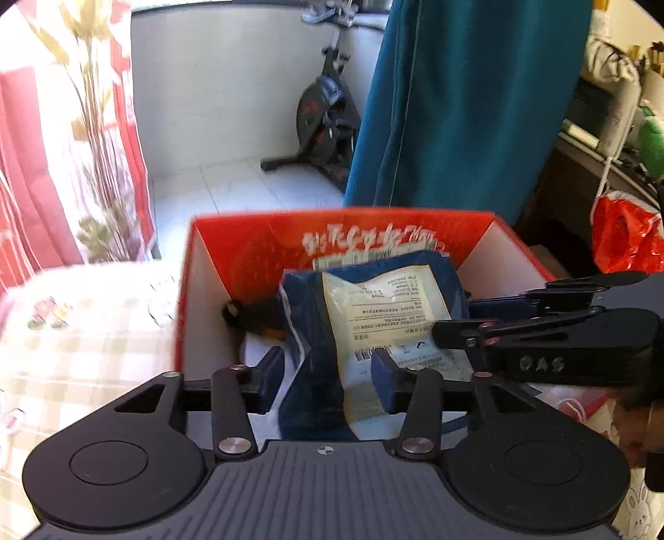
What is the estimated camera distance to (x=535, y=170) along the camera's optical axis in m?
0.36

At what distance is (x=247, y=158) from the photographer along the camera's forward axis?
1.78 meters

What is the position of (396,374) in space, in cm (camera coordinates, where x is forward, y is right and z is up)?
(9.8, 2.3, -3.1)

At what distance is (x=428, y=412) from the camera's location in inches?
2.74

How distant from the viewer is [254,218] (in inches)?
9.35

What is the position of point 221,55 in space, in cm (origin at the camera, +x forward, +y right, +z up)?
(128.4, -57.1, 121.6)

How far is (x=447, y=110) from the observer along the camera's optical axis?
0.32 m

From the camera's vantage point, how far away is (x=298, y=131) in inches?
64.33

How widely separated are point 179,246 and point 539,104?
4.065ft

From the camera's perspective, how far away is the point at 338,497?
0.146 feet

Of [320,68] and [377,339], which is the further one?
[320,68]

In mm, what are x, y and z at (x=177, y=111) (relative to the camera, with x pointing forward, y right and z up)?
(1390, -825, 936)

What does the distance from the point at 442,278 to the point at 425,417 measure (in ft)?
0.53

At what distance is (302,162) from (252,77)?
61.2 cm

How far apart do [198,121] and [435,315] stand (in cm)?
178.0

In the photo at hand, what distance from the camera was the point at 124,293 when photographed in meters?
0.32

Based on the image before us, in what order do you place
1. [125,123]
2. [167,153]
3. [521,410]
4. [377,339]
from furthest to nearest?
[167,153]
[125,123]
[377,339]
[521,410]

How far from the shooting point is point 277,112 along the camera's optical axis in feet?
5.43

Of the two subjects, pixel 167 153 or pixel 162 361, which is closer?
pixel 162 361

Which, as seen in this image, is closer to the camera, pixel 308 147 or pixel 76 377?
pixel 76 377

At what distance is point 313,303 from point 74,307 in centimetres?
32.2

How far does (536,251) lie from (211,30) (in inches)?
69.07

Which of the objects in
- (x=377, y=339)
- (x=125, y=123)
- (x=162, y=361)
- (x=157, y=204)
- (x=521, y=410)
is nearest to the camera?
(x=521, y=410)
